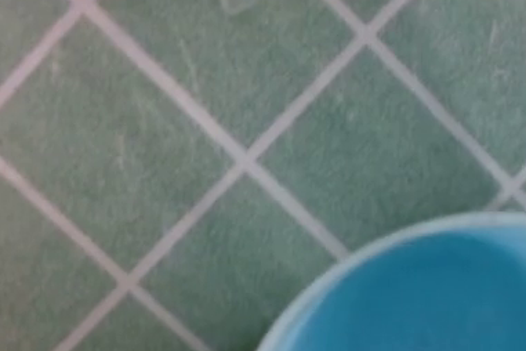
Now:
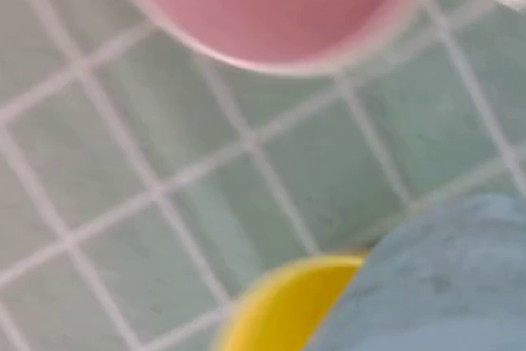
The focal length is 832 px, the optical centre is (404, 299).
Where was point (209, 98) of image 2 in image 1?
out of view
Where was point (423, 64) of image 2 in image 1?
out of view
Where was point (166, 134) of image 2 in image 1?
out of view
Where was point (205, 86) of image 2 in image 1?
out of view
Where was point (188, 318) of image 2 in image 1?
out of view
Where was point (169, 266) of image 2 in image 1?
out of view
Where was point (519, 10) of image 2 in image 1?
out of view
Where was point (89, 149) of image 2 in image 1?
out of view
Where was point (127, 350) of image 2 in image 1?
out of view
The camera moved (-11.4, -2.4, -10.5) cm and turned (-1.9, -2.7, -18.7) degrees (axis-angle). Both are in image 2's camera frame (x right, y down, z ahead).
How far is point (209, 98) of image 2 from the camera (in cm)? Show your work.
In image 1: out of view, so can't triangulate
Depth by eye ~ 31.4 cm
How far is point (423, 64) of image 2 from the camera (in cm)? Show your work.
In image 1: out of view, so can't triangulate
Depth by eye ~ 31.0 cm
